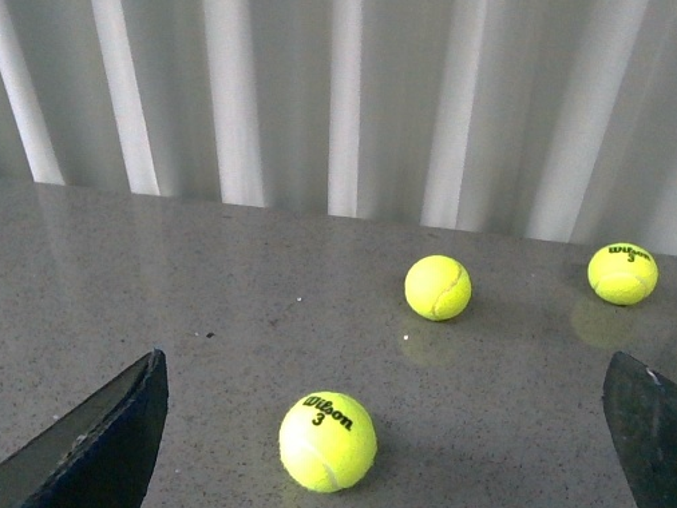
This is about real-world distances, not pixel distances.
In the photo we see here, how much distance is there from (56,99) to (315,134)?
0.375 metres

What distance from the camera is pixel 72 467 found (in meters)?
0.068

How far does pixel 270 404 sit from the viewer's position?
0.445 metres

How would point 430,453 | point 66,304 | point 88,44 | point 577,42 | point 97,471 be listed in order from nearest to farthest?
1. point 97,471
2. point 430,453
3. point 66,304
4. point 577,42
5. point 88,44

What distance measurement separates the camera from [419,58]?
63.7cm

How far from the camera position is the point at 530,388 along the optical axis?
0.476 m

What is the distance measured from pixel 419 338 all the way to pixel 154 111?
1.545 ft

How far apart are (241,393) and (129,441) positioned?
15.19 inches

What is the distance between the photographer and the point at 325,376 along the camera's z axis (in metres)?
0.477

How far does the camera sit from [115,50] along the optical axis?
67.9 cm

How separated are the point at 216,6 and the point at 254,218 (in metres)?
0.272

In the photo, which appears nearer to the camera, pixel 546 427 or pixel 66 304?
pixel 546 427

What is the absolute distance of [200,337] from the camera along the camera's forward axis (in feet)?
1.690

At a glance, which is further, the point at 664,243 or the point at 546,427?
the point at 664,243

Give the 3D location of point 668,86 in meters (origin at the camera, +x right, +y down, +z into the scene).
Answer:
(0.377, -0.192, 0.611)

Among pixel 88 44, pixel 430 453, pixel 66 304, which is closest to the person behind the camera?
pixel 430 453

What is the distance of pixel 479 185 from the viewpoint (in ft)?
2.286

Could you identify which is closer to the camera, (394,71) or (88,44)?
(394,71)

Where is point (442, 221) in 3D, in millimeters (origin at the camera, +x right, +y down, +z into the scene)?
(142, -45, 734)

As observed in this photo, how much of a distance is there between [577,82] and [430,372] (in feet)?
1.263

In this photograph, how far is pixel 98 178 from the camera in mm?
818

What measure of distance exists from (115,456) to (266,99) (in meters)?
0.652

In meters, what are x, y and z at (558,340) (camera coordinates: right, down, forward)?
(0.223, 0.088, 0.541)
